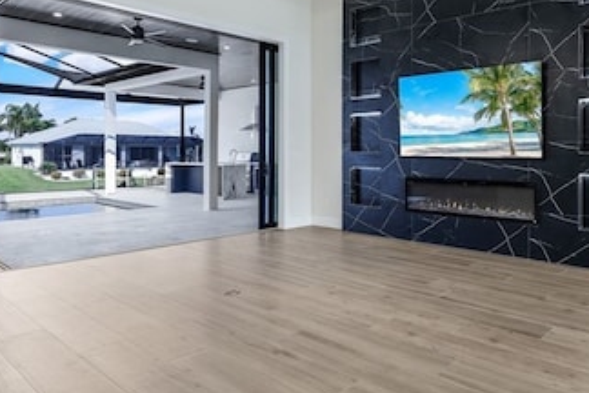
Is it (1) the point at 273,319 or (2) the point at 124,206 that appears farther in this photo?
(2) the point at 124,206

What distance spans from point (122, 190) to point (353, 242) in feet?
37.7

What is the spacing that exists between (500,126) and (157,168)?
14389 mm

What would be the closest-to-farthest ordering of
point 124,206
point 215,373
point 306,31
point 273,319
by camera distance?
point 215,373 < point 273,319 < point 306,31 < point 124,206

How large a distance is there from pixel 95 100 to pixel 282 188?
41.4ft

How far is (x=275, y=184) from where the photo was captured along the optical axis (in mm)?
7546

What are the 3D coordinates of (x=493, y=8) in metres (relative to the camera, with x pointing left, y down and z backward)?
(-2.30, -2.17, -5.06)

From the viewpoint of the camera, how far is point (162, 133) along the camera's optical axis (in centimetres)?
1890

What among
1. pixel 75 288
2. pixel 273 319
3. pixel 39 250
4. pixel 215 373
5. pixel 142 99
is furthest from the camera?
pixel 142 99

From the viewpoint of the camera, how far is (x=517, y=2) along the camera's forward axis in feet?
15.9

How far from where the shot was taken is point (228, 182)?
12.9 meters

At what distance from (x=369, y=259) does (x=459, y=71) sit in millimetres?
2488

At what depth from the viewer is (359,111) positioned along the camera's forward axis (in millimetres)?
6772

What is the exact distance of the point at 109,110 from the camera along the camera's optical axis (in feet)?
49.8

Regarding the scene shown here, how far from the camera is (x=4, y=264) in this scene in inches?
213

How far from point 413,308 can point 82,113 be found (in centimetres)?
1706

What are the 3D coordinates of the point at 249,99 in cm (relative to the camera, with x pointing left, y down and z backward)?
(125, -296, -1430)

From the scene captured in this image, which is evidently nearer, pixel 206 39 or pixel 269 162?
pixel 269 162

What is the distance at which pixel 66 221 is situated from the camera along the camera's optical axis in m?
8.89

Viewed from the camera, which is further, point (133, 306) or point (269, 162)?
point (269, 162)

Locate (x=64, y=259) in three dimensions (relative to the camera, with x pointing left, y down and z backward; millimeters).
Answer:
(2442, 638, -5630)

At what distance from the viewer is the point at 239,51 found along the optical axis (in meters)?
9.87

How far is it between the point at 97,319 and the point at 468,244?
394cm
